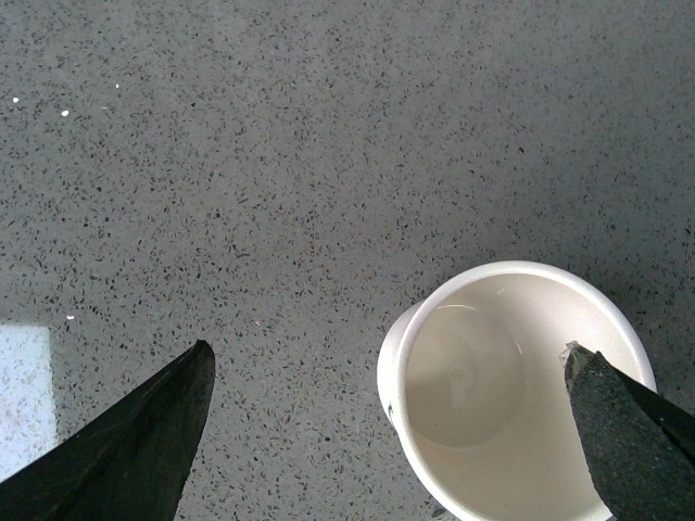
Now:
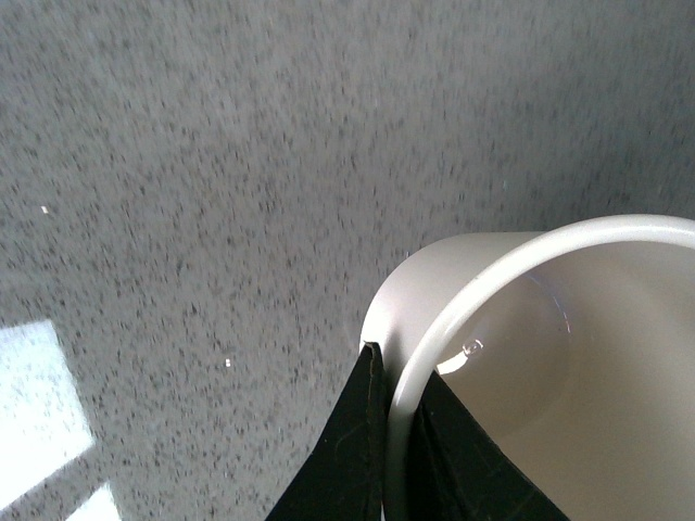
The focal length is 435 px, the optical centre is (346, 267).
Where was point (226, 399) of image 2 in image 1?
[232, 300]
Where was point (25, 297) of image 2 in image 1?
[69, 179]
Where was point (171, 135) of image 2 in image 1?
[228, 65]
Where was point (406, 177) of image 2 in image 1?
[430, 129]
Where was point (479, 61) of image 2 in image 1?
[506, 45]
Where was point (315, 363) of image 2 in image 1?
[323, 279]
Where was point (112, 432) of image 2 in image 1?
[118, 313]
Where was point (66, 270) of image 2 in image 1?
[111, 162]
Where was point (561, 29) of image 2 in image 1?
[581, 31]
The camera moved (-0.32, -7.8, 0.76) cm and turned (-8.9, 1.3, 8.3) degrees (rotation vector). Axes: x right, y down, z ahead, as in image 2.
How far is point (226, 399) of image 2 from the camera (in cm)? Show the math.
Same point in image 1: (232, 300)
Lens distortion: small
Without the rotation = (232, 300) rotated by (8.9, -1.3, -8.3) degrees = (223, 249)
Shift in y = 249 - 399 = -150 px
Pixels from centre = 249 - 267 = -18 px
Depth = (focal length * move down - pixels from centre * move ahead) / shift = (435 * (-7.8) - (-18) * 0.76) / (-150) = (-3393 - (-13.68)) / (-150) = -3379.32 / (-150) = 22.5 cm
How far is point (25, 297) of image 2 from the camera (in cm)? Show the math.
Same point in image 1: (69, 179)
Lens distortion: small
Without the rotation = (69, 179) rotated by (8.9, -1.3, -8.3) degrees = (29, 149)
Shift in y = 149 - 297 = -148 px
Pixels from centre = 149 - 267 = -118 px
Depth = (focal length * move down - pixels from centre * move ahead) / shift = (435 * (-7.8) - (-118) * 0.76) / (-148) = (-3393 - (-89.68)) / (-148) = -3303.32 / (-148) = 22.3 cm
